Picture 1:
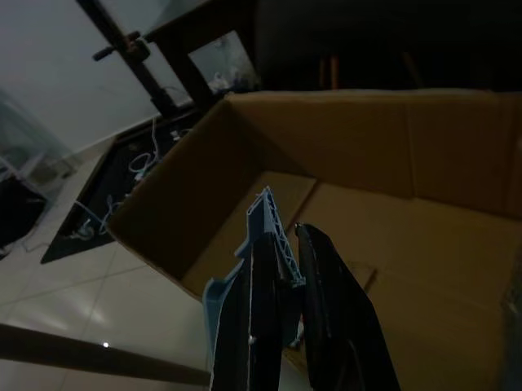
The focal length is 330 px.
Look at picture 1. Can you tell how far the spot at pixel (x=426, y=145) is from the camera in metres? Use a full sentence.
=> The spot at pixel (x=426, y=145) appears at a camera distance of 0.435 m.
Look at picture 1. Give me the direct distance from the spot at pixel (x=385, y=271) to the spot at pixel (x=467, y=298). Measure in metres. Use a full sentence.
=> The direct distance between the spot at pixel (x=385, y=271) and the spot at pixel (x=467, y=298) works out to 0.098 m.
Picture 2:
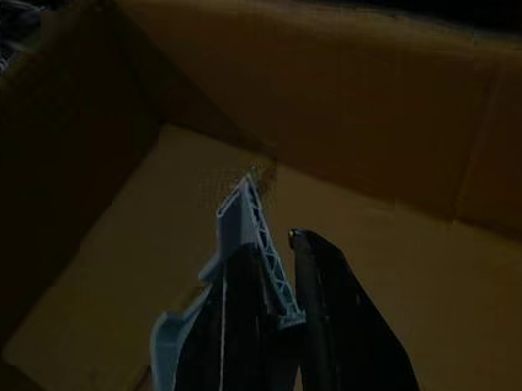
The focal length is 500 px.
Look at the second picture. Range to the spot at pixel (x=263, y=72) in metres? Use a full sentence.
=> The range from the camera to the spot at pixel (x=263, y=72) is 0.409 m.
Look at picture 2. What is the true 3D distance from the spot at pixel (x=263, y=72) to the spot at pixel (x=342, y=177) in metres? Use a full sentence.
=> The spot at pixel (x=263, y=72) and the spot at pixel (x=342, y=177) are 0.124 m apart.
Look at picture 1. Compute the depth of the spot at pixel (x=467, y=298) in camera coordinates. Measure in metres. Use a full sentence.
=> The spot at pixel (x=467, y=298) has a depth from the camera of 0.380 m.
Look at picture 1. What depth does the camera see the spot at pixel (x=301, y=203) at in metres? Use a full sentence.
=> The camera is separated from the spot at pixel (x=301, y=203) by 0.616 m.
